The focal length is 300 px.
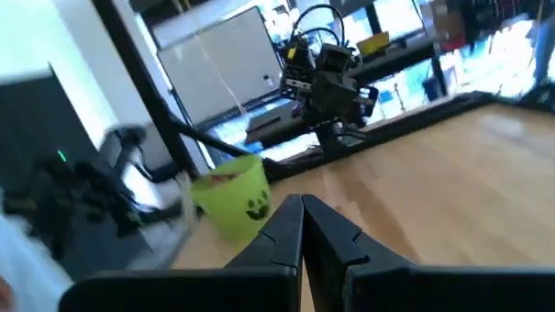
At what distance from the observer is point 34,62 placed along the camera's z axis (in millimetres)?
2469

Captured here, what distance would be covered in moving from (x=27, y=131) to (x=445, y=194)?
2.674m

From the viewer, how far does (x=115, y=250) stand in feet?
8.279

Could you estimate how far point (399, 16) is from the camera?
2.619 meters

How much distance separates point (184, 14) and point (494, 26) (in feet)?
9.556

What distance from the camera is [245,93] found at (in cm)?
330.5

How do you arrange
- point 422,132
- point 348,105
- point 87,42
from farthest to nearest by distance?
1. point 87,42
2. point 422,132
3. point 348,105

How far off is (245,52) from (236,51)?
3.93 inches

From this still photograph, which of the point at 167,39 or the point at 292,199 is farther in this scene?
the point at 167,39

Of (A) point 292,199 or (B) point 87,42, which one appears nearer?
(A) point 292,199

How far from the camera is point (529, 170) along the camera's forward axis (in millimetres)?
398

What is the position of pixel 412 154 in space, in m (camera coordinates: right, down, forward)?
(0.269, -0.003, 0.591)

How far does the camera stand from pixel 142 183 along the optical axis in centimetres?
343.6

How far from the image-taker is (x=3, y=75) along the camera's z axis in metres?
2.159

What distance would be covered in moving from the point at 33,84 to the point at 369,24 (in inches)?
99.74

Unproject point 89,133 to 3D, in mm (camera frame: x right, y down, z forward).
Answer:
(-1780, -212, 2792)

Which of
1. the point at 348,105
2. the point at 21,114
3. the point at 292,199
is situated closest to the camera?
the point at 292,199

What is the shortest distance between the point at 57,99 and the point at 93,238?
1.204 m

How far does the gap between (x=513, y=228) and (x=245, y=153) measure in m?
0.536

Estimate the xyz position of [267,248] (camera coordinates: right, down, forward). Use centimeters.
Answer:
(-0.2, 2.0, 6.6)

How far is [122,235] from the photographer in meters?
0.832

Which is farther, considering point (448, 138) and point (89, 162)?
point (89, 162)

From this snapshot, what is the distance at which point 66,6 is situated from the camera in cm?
300.2
